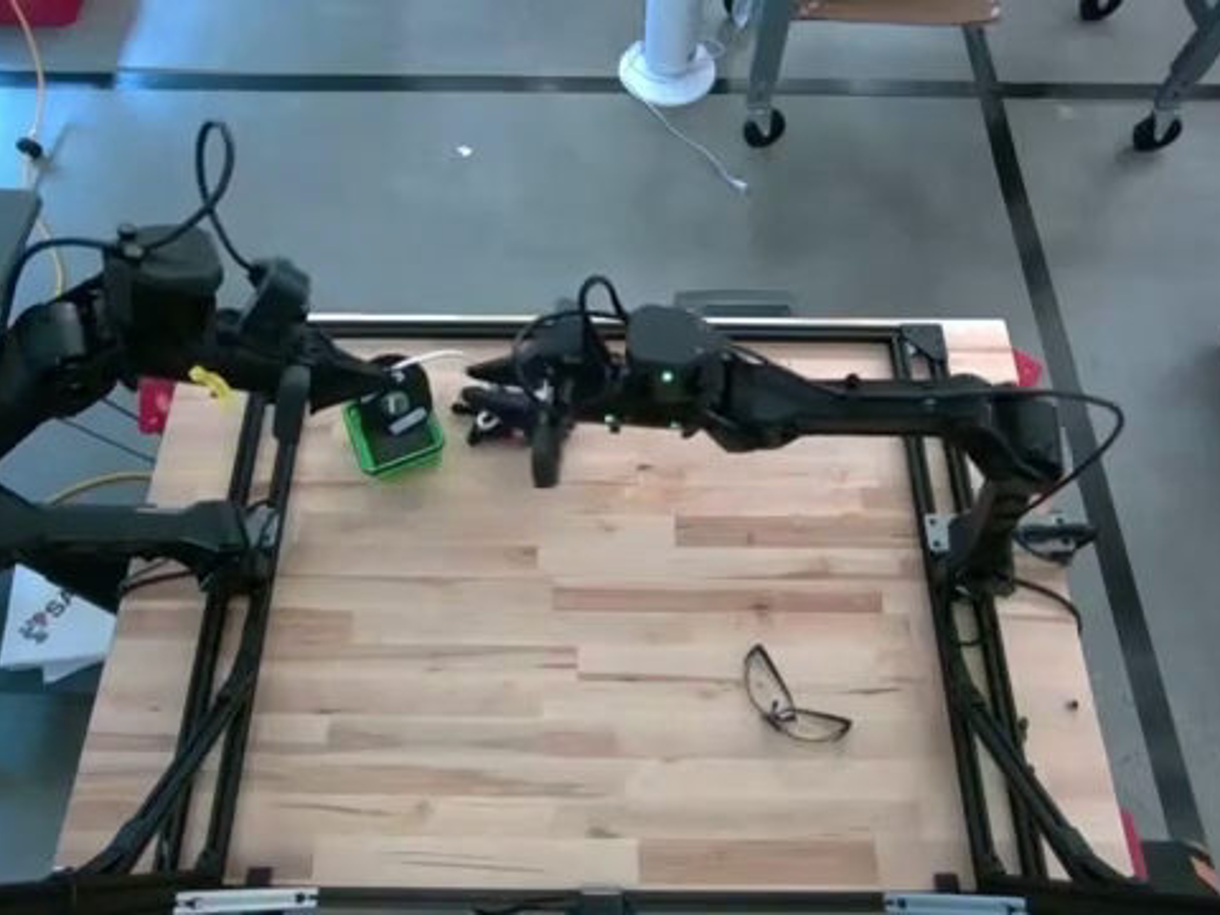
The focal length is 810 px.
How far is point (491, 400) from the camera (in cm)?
72.8
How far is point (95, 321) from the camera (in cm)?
61.5
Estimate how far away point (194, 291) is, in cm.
58.2
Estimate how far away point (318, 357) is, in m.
0.667
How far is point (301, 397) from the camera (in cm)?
60.6
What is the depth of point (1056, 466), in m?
0.683
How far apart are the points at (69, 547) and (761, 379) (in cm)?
68.0
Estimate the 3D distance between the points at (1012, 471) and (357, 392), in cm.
56.1
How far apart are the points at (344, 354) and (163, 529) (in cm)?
33.8
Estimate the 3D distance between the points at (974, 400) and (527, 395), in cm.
37.2
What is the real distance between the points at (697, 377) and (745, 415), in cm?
5.8
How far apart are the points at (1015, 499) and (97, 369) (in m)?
0.793
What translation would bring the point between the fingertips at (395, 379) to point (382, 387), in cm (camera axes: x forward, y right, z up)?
-0.8, -0.9, -0.7
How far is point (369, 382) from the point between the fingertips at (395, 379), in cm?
2.5
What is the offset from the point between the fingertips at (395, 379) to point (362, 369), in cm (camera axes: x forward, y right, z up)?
-2.6, -2.2, 0.6
